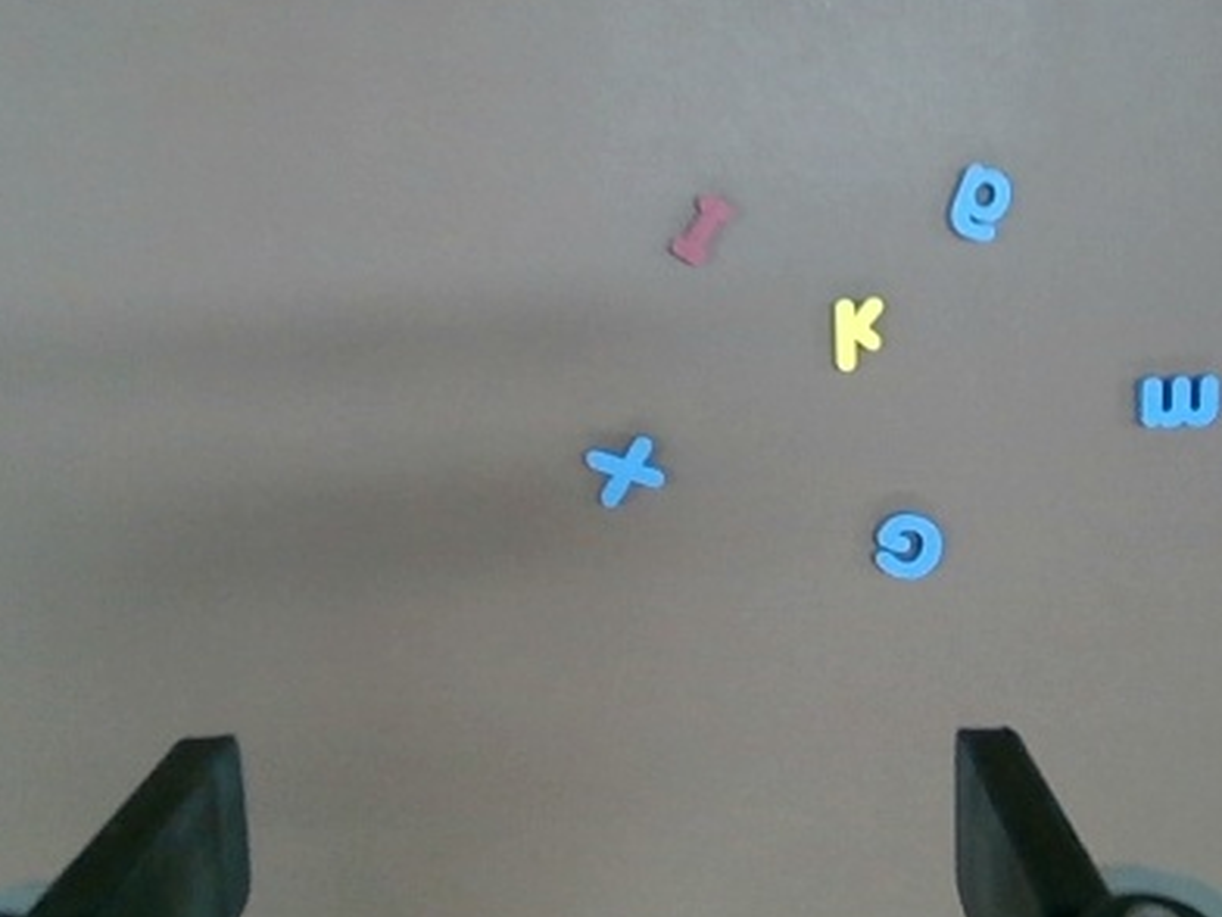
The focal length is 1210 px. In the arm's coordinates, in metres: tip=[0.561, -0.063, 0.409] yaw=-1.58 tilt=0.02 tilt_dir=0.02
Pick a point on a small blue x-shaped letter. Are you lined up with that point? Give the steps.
Small blue x-shaped letter: pixel (625, 469)
Spot straight below the gripper: (652, 355)
Offset right in the image ≈ -0.014 m
Offset up in the image ≈ -0.053 m
Image right, in the arm's axes = (cos(yaw), sin(yaw)) = (cos(-1.58), sin(-1.58)) = (-0.009, -1.000)
Image up, in the arm's axes = (-sin(yaw), cos(yaw)) = (1.000, -0.009)
Move = offset right · image right + offset up · image up = -0.014 · (-0.009, -1.000) + (-0.053) · (1.000, -0.009) = (-0.053, 0.014) m
New position = tip + move = (0.561, -0.063) + (-0.053, 0.014) = (0.508, -0.049) m
Distance to move = √((-0.053)² + 0.014²) = 0.055 m
Lined up (within 0.02 m)? 0.055 ≥ 0.02, so no
